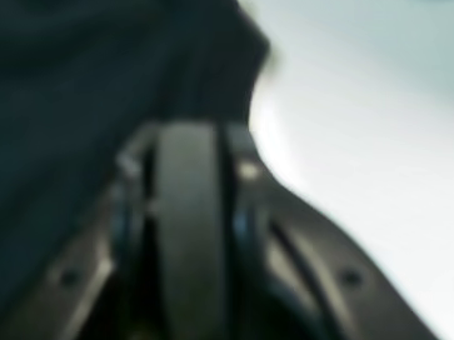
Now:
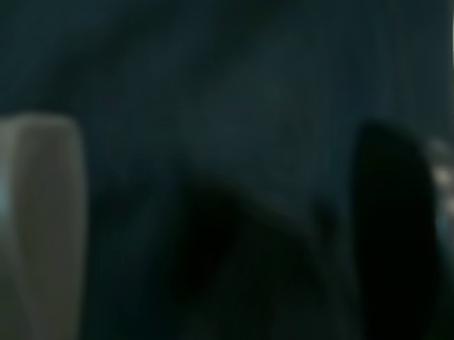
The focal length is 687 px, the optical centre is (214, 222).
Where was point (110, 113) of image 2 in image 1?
[15, 254]
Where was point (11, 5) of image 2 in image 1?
out of view
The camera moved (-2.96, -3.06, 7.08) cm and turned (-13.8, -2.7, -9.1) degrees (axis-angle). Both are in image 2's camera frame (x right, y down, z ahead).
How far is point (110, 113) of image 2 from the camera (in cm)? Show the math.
Same point in image 1: (15, 254)
Lens distortion: small
Corrected for the turn = (15, 254) rotated by (13.8, 2.7, 9.1) degrees = (56, 58)
Disparity in y = 58 - 113 = -55 px
Pixels from centre = 58 - 222 = -164 px
Depth = (focal length × move down - pixels from centre × move ahead) / disparity = (687 × (-3.06) - (-164) × 7.08) / (-55) = (-2102.22 - (-1161.12)) / (-55) = -941.1 / (-55) = 17.1 cm
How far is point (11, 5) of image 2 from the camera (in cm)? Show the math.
Same point in image 1: out of view, so can't triangulate
Depth ≈ 16.9 cm
